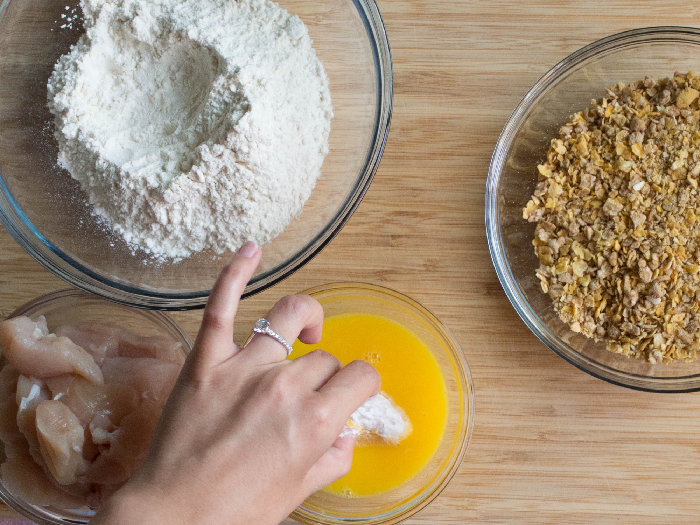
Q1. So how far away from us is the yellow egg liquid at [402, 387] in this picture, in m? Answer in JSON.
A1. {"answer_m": 0.393}

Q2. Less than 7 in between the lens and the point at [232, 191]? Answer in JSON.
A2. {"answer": false}

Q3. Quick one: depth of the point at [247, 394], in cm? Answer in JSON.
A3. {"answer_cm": 28.2}

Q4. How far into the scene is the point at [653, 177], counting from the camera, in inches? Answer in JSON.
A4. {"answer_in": 14.5}

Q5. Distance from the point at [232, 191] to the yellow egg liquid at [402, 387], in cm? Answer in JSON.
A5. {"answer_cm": 13.6}

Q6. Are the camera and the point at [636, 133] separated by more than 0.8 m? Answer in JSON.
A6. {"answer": false}

